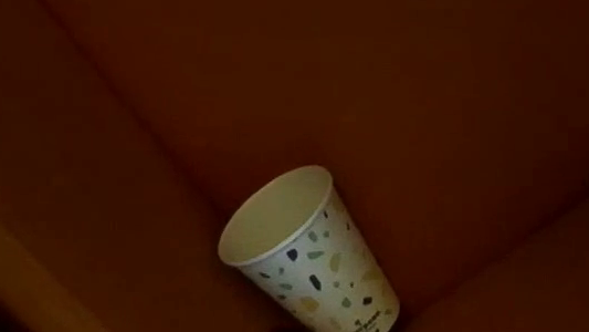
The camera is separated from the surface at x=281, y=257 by 50 cm.
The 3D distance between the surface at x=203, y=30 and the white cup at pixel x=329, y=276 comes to 18 cm.
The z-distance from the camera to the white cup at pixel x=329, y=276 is 51 cm.
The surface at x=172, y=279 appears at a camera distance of 47 cm.
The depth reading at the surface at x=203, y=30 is 54 cm.
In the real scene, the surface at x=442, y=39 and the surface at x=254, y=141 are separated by 14 cm, point to point.
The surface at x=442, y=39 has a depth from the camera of 53 cm.
